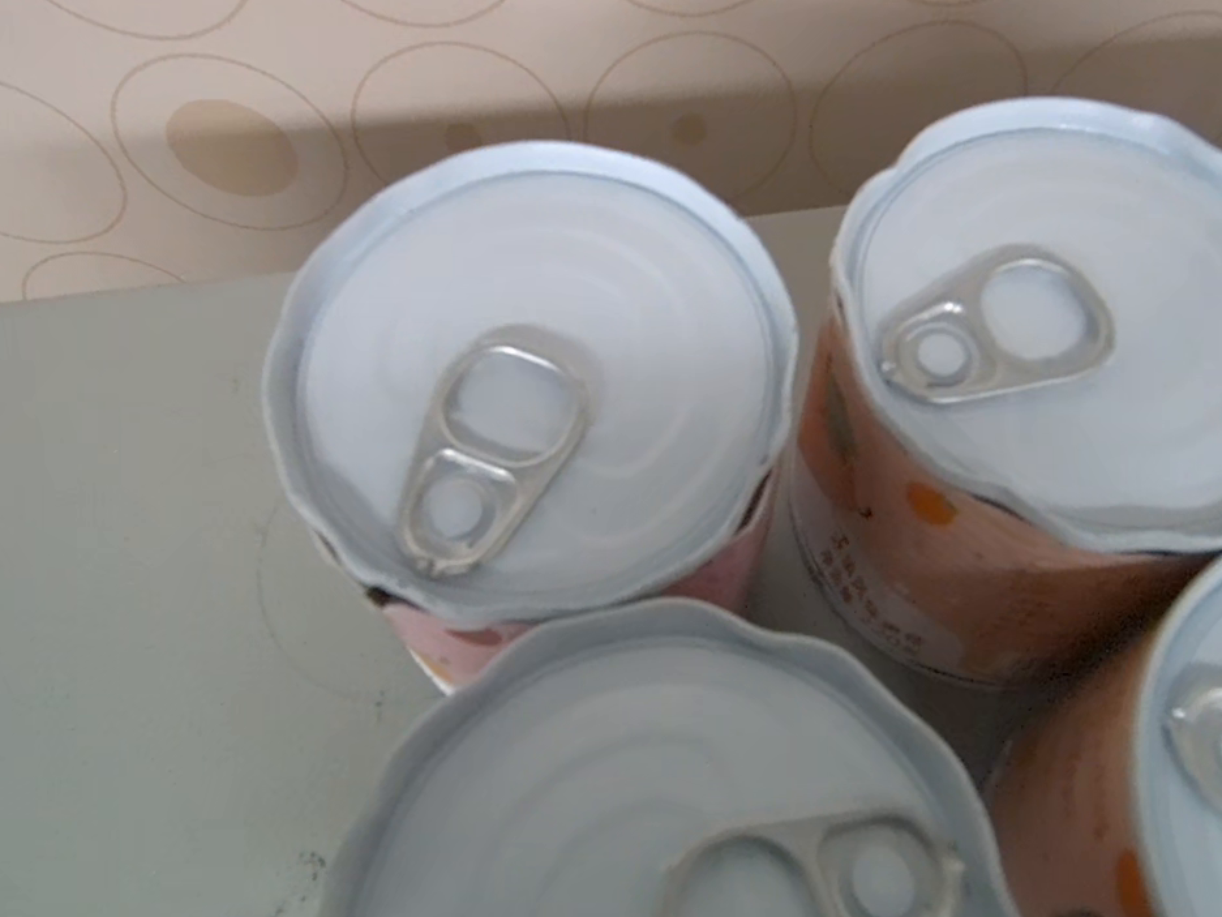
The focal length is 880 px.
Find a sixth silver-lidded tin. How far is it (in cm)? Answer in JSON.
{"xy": [526, 380], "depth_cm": 12.2}
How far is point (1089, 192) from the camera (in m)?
0.134
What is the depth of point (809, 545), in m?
0.170
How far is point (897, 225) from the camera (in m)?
0.133
